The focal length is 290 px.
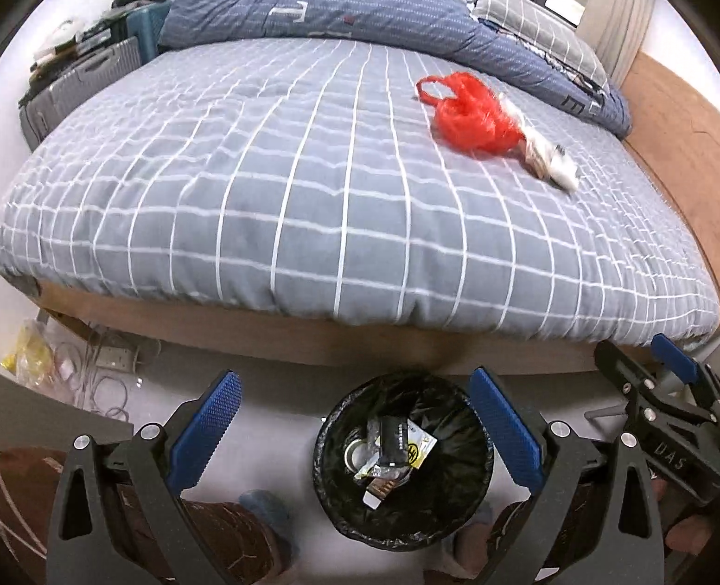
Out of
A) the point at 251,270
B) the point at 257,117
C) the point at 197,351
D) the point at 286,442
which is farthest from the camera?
the point at 197,351

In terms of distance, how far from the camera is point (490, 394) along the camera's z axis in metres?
0.091

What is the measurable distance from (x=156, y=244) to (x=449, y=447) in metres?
0.544

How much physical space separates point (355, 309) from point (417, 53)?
0.963m

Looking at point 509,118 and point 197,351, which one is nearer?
point 509,118

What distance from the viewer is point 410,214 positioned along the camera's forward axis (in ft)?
0.700

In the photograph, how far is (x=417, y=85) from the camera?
0.357 metres

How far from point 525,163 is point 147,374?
91.1 cm

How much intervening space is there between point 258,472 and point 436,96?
0.838 meters

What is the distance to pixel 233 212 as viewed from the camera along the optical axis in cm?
19.6

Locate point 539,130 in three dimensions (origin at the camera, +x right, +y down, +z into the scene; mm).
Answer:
(386, -346, 448)

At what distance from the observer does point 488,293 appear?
0.713 feet

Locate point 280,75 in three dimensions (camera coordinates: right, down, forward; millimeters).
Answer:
(-134, -375, 373)

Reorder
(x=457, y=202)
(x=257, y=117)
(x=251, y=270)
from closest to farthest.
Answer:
(x=251, y=270) → (x=457, y=202) → (x=257, y=117)

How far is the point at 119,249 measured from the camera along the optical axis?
18.7 cm

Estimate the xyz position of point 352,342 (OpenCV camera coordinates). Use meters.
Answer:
(-0.008, 0.056, 0.320)

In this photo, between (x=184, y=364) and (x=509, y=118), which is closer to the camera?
(x=509, y=118)

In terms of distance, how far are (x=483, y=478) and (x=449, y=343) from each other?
0.250 metres

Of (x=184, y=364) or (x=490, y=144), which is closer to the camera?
(x=490, y=144)

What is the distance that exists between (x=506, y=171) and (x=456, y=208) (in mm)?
136

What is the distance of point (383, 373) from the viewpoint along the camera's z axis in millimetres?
440

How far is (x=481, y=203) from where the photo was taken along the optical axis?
0.232 metres

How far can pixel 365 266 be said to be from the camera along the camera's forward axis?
0.203 m
